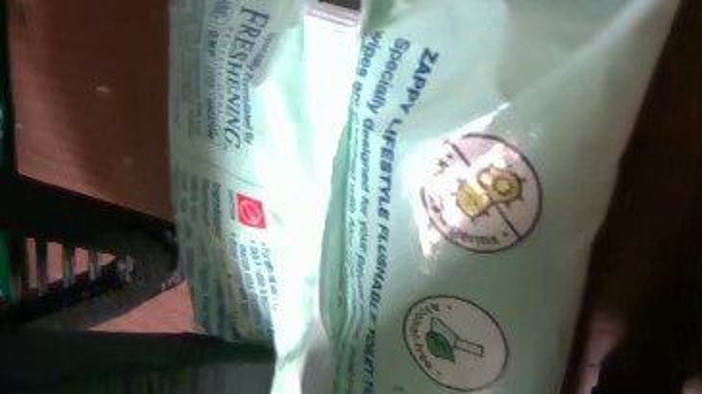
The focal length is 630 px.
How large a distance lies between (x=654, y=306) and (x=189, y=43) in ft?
0.257

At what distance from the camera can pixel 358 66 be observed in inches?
3.09

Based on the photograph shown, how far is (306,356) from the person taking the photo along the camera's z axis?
0.100 metres

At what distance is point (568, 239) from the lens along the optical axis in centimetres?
7.3

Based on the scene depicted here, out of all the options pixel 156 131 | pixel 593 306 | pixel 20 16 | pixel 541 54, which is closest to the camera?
pixel 541 54

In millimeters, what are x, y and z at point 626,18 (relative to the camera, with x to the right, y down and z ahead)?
(30, -20, 66)

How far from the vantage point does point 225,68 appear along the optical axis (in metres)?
0.093

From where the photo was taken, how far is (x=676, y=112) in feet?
0.259

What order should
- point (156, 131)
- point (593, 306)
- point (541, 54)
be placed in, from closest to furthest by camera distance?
1. point (541, 54)
2. point (593, 306)
3. point (156, 131)

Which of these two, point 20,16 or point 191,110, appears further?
point 20,16

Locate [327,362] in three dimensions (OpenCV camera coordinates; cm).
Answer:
(-0.3, 2.5, 9.6)

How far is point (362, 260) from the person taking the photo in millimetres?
85

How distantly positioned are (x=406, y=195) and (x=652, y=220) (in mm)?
36

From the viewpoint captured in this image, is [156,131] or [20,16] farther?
[20,16]

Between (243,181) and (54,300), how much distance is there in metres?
0.063

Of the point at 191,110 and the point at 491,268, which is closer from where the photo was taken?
the point at 491,268

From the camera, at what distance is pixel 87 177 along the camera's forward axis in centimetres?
16.8

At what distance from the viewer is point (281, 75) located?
87 millimetres

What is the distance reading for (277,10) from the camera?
0.087m

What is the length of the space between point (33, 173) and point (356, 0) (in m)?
0.138

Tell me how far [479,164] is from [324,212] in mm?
26

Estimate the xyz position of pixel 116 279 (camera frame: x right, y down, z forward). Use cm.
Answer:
(-5.0, 1.8, 14.0)
